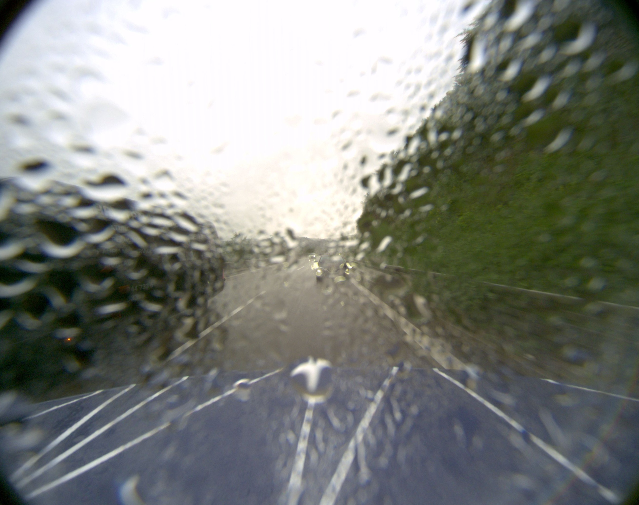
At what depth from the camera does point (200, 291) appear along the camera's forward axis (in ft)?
19.1

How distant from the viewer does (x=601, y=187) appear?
16.5 ft

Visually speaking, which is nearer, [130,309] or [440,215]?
[130,309]

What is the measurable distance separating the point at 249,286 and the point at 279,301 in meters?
4.52

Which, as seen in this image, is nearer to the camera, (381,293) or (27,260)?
(27,260)

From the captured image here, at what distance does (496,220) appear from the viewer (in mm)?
8303

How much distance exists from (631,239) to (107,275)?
25.5ft

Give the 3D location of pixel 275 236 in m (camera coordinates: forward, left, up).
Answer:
(69.57, 14.17, 5.83)

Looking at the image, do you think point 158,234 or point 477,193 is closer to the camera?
point 158,234

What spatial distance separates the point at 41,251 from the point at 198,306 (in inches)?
126

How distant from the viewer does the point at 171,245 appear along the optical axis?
4.72 meters

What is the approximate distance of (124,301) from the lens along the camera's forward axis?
3476 mm

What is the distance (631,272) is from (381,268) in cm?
810

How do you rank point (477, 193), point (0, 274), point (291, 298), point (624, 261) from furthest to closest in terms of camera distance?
point (477, 193) > point (291, 298) > point (624, 261) > point (0, 274)

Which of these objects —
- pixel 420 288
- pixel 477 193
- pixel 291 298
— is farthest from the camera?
pixel 477 193

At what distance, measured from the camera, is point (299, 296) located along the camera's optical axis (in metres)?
8.59

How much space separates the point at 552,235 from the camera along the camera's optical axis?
13.6ft

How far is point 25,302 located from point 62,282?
360mm

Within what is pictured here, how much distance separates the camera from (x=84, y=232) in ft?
9.99

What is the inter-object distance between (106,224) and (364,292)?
25.7 feet

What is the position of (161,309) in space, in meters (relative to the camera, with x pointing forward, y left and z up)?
(4.30, 3.06, -1.04)

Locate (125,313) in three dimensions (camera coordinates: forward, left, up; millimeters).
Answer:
(3374, 2934, -875)

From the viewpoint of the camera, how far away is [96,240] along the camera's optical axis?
3.21 metres
